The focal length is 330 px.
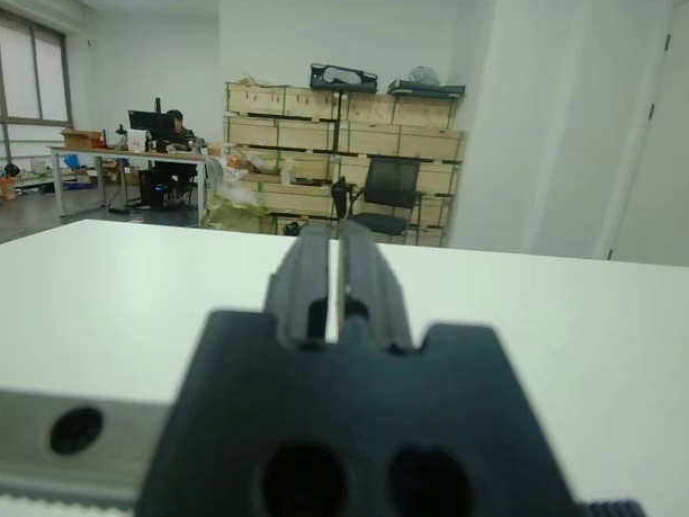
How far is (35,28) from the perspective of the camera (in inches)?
137.21

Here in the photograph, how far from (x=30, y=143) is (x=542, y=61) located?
5.028 m

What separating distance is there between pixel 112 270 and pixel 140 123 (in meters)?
2.934

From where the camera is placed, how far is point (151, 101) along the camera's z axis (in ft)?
11.973

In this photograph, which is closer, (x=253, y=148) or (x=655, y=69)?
(x=655, y=69)

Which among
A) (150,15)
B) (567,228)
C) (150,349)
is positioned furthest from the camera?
(150,15)

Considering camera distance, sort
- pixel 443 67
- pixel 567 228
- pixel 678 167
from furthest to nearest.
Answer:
pixel 443 67 > pixel 567 228 > pixel 678 167

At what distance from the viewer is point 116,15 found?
345.5cm

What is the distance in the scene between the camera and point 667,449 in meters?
0.215

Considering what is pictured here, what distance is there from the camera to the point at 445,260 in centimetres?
56.7

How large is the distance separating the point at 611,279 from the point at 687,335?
16.1 centimetres

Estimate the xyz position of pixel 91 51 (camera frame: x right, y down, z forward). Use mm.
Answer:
(-2904, -2386, 3629)

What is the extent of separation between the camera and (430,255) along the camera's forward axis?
1.940 ft

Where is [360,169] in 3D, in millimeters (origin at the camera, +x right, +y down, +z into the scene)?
(116, -636, 2372)

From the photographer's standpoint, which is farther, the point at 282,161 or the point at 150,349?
the point at 282,161

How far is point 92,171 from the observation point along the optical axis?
3220mm

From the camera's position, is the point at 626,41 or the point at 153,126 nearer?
the point at 626,41

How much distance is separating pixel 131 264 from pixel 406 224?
1813mm

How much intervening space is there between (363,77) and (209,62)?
7.015 ft

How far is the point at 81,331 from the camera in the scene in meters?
0.289

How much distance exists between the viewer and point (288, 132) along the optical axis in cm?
239.0

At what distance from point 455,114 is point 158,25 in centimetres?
335.2

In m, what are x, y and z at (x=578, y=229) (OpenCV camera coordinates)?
(1.399, -0.176, 2.034)
